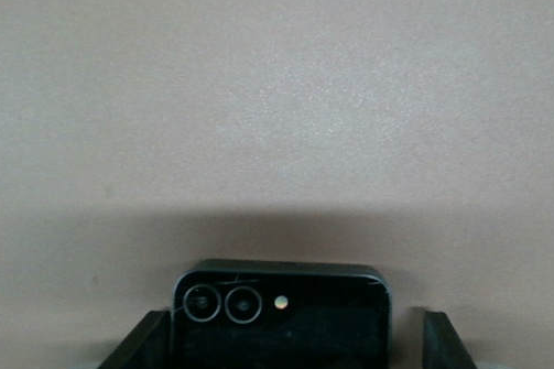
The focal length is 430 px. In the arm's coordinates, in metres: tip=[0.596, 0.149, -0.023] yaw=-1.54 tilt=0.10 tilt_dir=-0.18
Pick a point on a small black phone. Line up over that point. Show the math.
Small black phone: at (282, 343)
Where the gripper would land: (298, 321)
Error right in the image ≈ -0.004 m
Error up in the image ≈ 0.004 m
Image right, in the arm's axes = (cos(yaw), sin(yaw)) = (cos(-1.54), sin(-1.54)) = (0.031, -1.000)
Image up, in the arm's axes = (-sin(yaw), cos(yaw)) = (1.000, 0.031)
Move = error right · image right + error up · image up = -0.004 · (0.031, -1.000) + 0.004 · (1.000, 0.031) = (0.004, 0.004) m
Target = tip + move = (0.596, 0.149) + (0.004, 0.004) = (0.600, 0.153) m
Distance to move = √(0.004² + 0.004²) = 0.006 m
Lined up already (within 0.02 m)? 0.006 < 0.02, so yes
